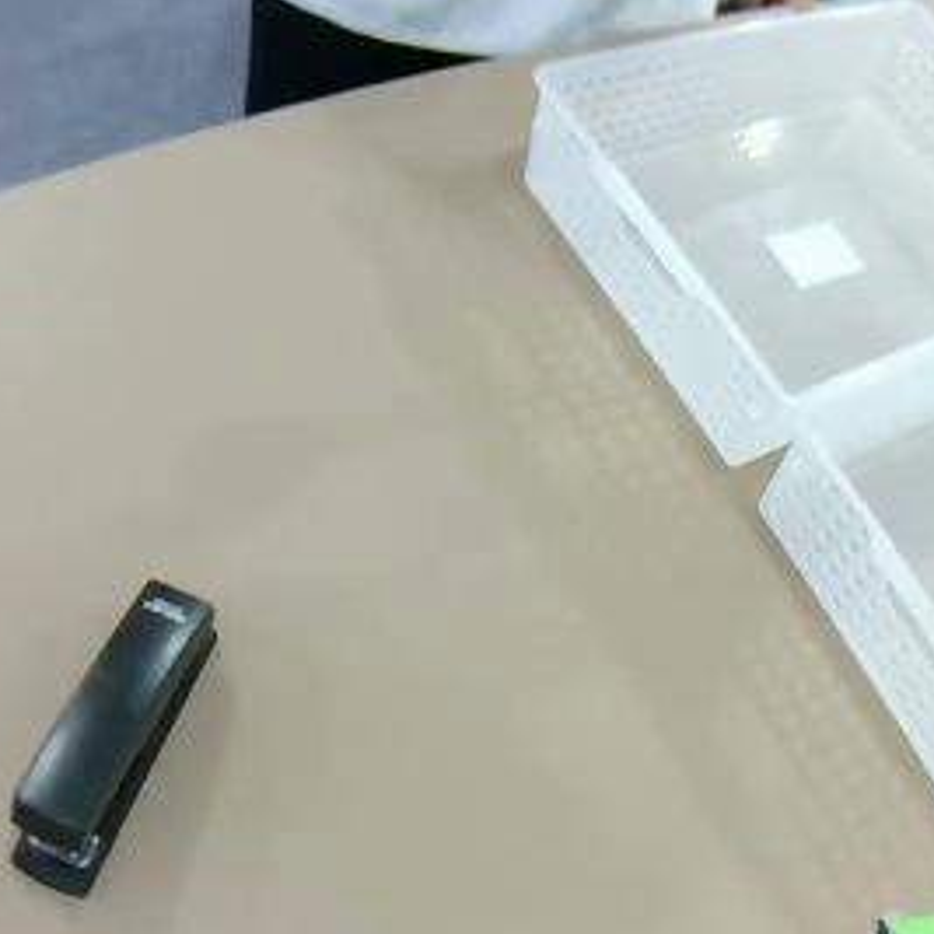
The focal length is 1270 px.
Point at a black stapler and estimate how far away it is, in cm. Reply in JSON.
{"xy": [92, 764], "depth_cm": 42.6}
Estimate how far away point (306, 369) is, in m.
0.57
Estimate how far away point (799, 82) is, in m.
0.66
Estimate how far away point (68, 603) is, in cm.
50.8
